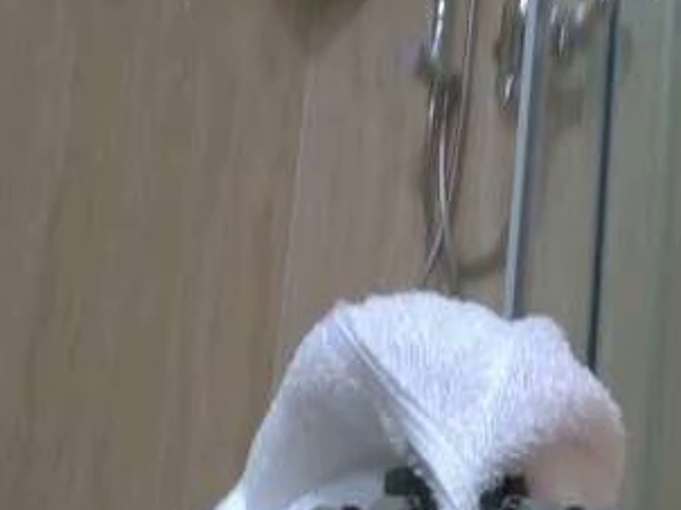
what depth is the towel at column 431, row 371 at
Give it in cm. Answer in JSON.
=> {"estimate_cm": 22.6}
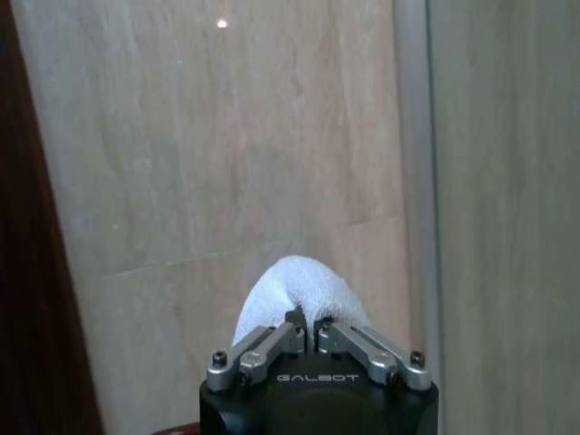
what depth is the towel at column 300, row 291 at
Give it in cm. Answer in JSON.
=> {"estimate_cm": 19.3}
